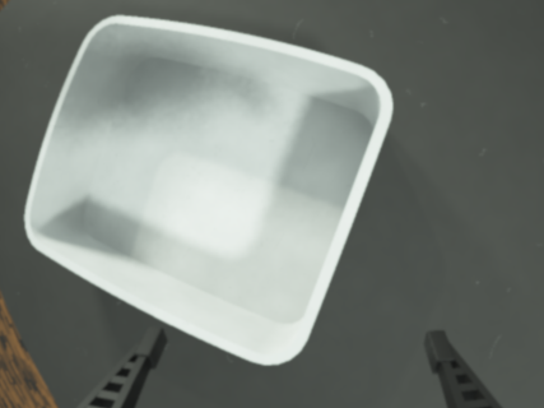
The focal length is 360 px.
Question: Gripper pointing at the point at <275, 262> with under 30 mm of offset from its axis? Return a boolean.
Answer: False

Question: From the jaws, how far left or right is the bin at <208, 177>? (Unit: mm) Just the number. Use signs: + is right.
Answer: -81

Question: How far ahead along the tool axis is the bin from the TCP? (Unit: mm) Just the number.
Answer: 180

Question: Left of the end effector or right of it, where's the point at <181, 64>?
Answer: left

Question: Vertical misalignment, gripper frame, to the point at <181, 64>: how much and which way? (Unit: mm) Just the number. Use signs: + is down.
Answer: -94

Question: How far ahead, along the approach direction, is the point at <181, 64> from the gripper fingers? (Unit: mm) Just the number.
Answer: 229

